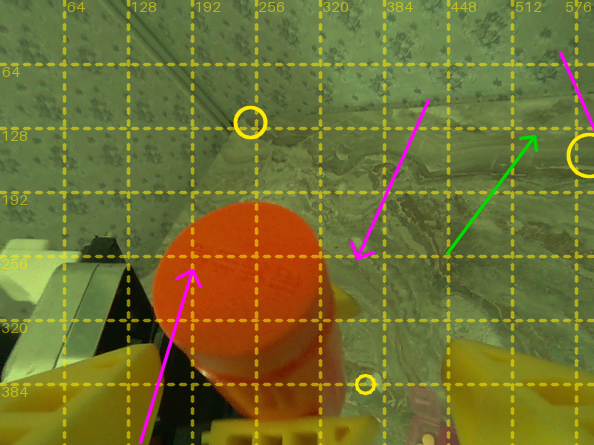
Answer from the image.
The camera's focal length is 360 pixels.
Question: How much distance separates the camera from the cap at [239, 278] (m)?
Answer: 0.099

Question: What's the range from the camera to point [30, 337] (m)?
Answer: 0.100

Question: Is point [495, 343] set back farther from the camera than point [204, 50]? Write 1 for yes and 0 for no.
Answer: 0

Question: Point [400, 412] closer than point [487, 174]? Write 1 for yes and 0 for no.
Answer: 1

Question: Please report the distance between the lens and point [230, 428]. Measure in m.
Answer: 0.132

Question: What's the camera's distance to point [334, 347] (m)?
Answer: 0.121

